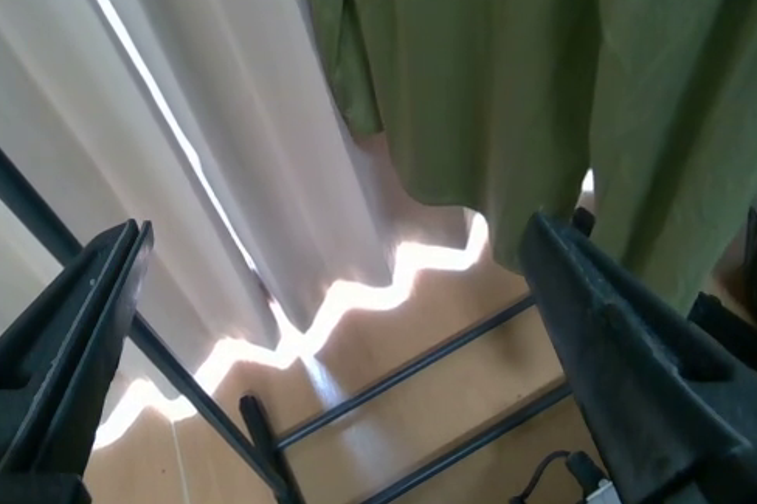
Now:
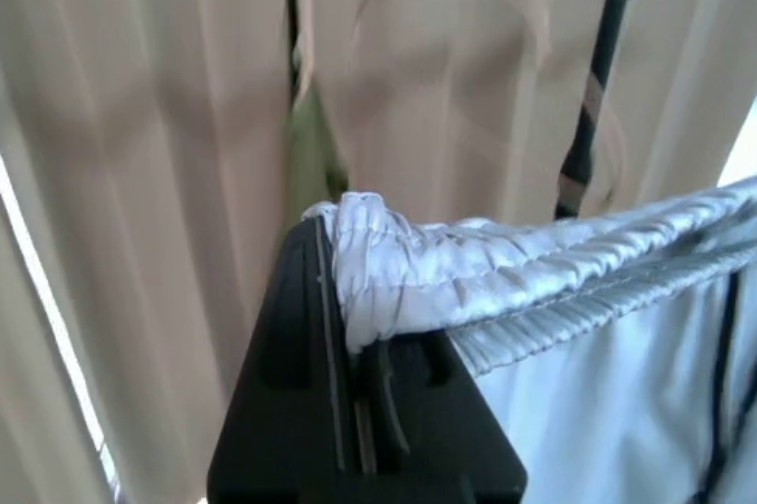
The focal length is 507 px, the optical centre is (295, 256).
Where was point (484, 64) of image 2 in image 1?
out of view
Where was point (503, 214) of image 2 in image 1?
out of view
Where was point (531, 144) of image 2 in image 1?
out of view
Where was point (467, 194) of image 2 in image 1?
out of view
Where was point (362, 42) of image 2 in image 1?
out of view
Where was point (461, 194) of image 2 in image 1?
out of view
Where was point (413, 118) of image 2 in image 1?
out of view
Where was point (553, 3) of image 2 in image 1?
out of view
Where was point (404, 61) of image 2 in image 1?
out of view
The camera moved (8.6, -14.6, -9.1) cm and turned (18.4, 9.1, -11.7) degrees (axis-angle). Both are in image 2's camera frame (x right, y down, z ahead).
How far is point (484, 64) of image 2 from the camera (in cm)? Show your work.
Match in image 1: out of view, so can't triangulate
Depth by eye: about 68.8 cm
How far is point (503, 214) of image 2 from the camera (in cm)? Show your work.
Match in image 1: out of view, so can't triangulate
Depth by eye: about 83.0 cm
